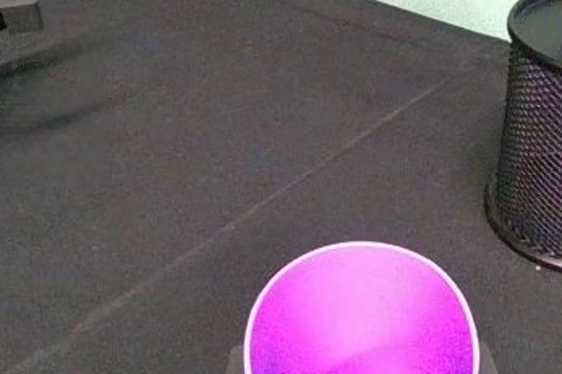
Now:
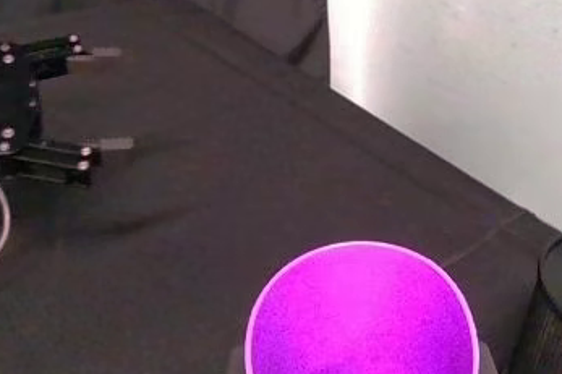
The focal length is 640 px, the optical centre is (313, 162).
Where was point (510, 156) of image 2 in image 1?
[480, 30]
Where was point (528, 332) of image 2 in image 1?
[510, 106]
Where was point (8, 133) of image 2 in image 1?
out of view
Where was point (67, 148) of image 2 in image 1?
out of view
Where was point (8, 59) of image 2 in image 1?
out of view
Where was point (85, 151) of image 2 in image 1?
out of view
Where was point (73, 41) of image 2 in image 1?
out of view
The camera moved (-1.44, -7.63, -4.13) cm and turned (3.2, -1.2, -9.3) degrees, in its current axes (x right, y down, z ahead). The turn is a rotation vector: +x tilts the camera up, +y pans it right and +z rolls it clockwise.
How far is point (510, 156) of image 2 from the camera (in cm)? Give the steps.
Match in image 1: (480, 30)
Lens distortion: small
Corrected for the turn = (480, 30) rotated by (-3.2, 1.2, 9.3) degrees = (509, 96)
Disparity in y = 96 - 156 = -60 px
Pixels from centre = 96 - 162 = -66 px
Depth = (focal length * move down - pixels from centre * move ahead) / disparity = (640 * (-7.63) - (-66) * (-4.13)) / (-60) = (-4883.2 - 272.58) / (-60) = -5155.78 / (-60) = 85.9 cm
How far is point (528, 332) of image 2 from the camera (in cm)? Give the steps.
Match in image 1: (510, 106)
Lens distortion: small
Corrected for the turn = (510, 106) rotated by (-3.2, 1.2, 9.3) degrees = (528, 175)
Disparity in y = 175 - 332 = -157 px
Pixels from centre = 175 - 162 = 13 px
Depth = (focal length * move down - pixels from centre * move ahead) / disparity = (640 * (-7.63) - 13 * (-4.13)) / (-157) = (-4883.2 - (-53.69)) / (-157) = -4829.51 / (-157) = 30.8 cm
